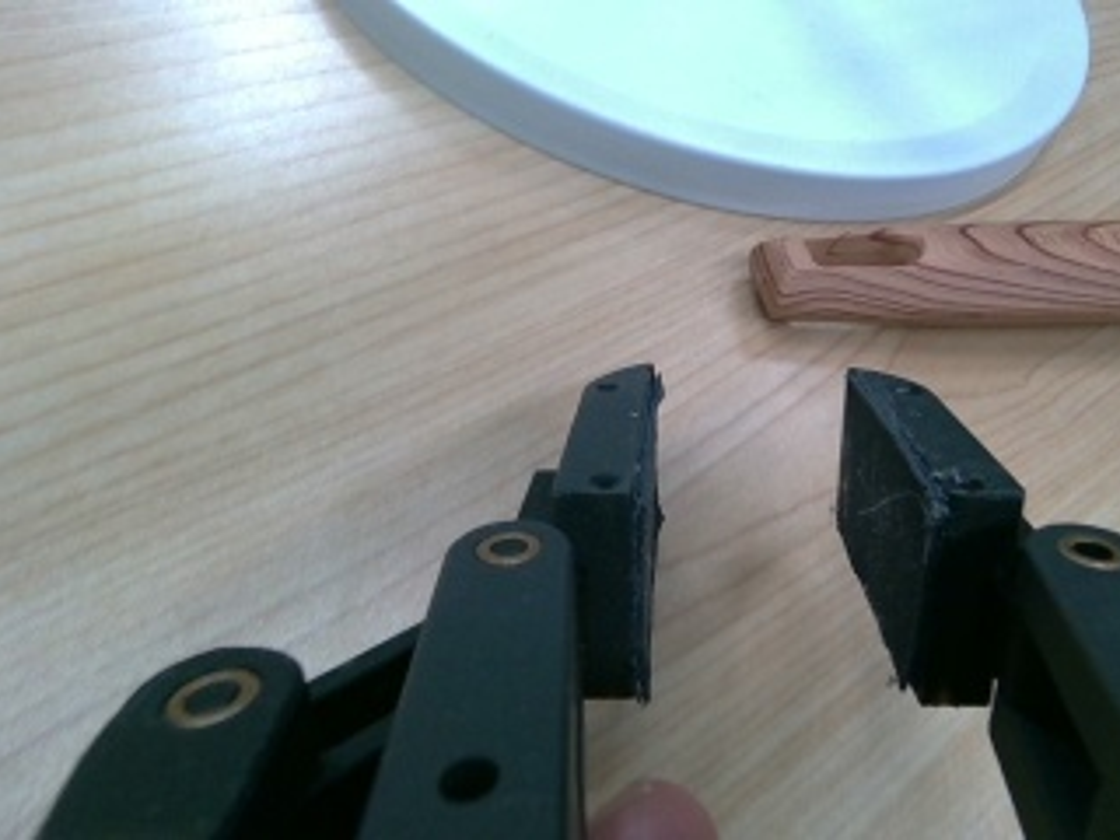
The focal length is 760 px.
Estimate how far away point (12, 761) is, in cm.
8.2
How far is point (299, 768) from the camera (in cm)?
5.7
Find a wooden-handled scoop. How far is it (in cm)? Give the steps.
Location: (1044, 271)
Opposite edges: (1035, 227), (1037, 325)
Span in the image = √((1037 − 1035)² + (325 − 227)²) = 98 px
Real span ≈ 1.8 cm
Depth = focal length × real span / span in the image = 760 × 1.8 / 98 = 14.0 cm
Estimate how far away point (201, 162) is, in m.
0.125
